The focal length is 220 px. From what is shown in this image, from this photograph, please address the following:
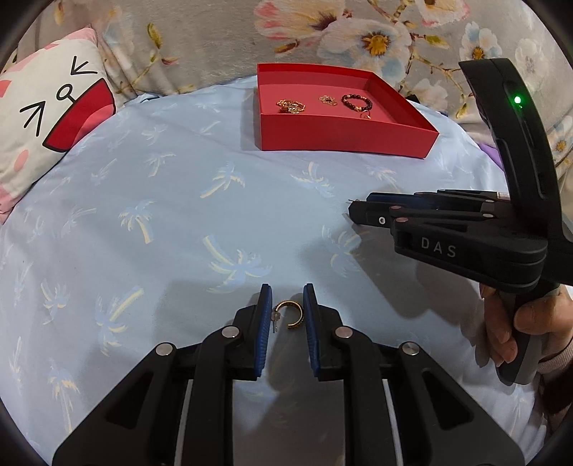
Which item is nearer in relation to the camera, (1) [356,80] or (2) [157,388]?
(2) [157,388]

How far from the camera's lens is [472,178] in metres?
0.281

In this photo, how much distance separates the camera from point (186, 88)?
15.58 inches

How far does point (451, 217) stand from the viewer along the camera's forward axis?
95 mm

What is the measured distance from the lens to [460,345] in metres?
0.108

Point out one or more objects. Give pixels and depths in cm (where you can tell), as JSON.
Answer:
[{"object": "blue sheet", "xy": [179, 215], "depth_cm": 16.7}, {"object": "floral blanket", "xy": [358, 36]}, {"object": "cartoon-face pillow", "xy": [54, 118]}, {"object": "red tray", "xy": [344, 134], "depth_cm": 23.4}, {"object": "gold hoop earring", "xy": [289, 314]}]

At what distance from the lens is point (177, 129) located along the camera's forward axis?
0.263m

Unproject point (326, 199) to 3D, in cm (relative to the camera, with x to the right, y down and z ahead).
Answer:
(3.6, -3.0, 19.5)

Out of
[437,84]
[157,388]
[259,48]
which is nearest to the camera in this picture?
[157,388]

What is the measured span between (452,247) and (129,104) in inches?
24.55

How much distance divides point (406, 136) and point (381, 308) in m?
0.224

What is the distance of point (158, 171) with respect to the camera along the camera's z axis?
0.675 ft

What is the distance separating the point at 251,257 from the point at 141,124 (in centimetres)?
31.3

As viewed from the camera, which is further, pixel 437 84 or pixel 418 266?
pixel 437 84

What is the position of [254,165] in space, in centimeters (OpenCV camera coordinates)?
(-3.4, -7.0, 22.0)

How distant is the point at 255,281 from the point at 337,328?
0.071 m

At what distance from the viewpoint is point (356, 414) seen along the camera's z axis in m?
0.039

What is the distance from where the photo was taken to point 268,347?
0.363ft
